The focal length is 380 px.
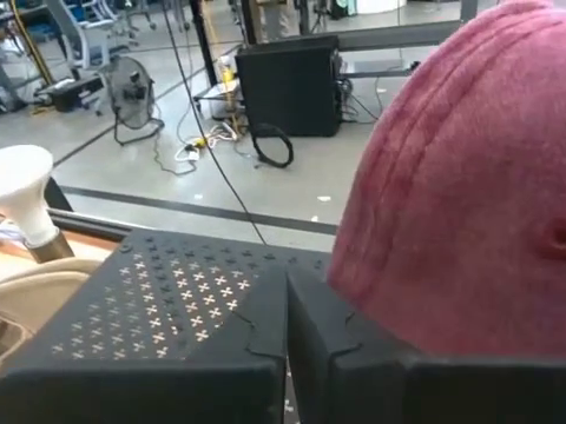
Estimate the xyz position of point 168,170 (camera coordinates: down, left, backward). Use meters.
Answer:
(-0.279, 0.769, -2.488)

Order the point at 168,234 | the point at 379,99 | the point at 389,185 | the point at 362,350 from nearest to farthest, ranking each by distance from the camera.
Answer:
the point at 362,350, the point at 389,185, the point at 168,234, the point at 379,99

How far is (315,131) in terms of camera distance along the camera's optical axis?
247.0cm

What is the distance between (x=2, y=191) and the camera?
33.2 centimetres

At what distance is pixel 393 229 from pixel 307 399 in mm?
56

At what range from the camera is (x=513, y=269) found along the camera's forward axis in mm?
104

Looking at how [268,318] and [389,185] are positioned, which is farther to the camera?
[389,185]

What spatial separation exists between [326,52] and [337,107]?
1.221ft

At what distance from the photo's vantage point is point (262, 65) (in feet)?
7.505

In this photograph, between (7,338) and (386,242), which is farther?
(7,338)

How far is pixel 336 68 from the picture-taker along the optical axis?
231.8 centimetres

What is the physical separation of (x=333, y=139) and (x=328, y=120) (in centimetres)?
13.1

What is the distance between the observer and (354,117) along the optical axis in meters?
2.591

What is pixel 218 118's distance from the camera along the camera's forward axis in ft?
9.673

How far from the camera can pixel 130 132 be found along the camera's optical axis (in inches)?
121.80

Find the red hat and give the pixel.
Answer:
(498, 201)

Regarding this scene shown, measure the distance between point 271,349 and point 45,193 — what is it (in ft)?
2.268

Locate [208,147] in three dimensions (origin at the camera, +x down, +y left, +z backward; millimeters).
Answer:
(-451, 530, -2646)
